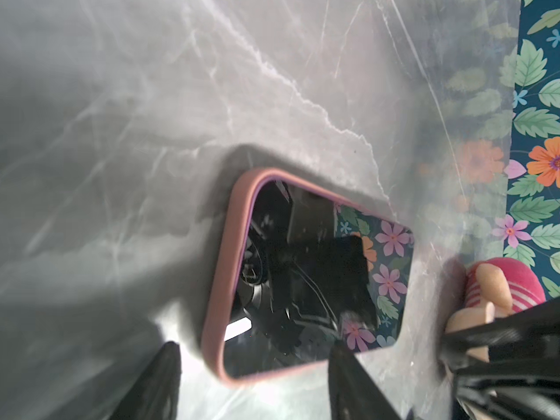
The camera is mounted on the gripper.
- Which way, left or right, is the wrong direction to pan the camera to centre the doll @ (500, 284)?
- left
- After a horizontal flip of this frame, like a selfie preview, where would the doll @ (500, 284) appear: left or right?
- left
